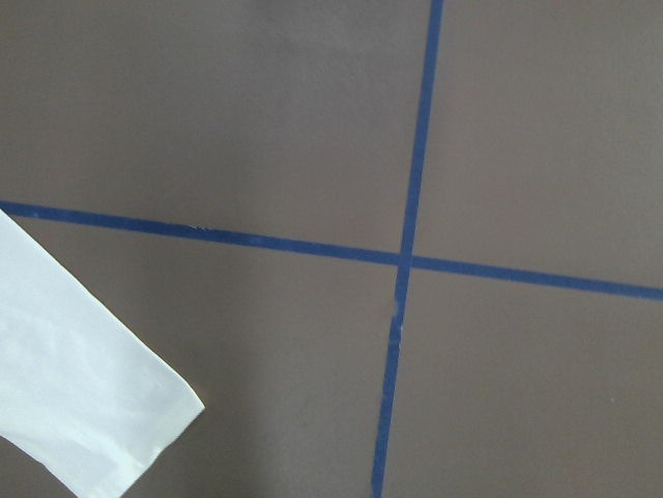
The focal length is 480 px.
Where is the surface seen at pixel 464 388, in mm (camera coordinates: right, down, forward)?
(107, 114, 388)

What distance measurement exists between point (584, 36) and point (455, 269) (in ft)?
0.727

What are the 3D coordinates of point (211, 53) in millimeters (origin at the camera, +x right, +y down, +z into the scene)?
(-95, -152, 375)

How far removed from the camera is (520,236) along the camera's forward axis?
391 millimetres

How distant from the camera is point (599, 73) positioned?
1.301 feet

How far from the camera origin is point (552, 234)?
393 mm

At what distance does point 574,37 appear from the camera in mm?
395

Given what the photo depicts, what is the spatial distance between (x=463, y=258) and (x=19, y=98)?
36.8 cm

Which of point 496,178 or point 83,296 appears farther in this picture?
point 496,178

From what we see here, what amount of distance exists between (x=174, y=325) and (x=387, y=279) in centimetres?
17.1

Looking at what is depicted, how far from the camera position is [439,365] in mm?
386

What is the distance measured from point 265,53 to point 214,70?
42mm

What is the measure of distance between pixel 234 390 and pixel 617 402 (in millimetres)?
315

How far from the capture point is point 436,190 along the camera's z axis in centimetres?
38.7

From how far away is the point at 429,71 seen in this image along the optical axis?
1.267ft

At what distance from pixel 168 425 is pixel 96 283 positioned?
0.402 ft

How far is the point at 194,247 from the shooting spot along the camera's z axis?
1.225ft

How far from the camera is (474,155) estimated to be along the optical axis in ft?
1.276

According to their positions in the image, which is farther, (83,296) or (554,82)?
(554,82)

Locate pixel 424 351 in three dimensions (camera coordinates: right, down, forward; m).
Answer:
(0.074, 0.083, 0.386)
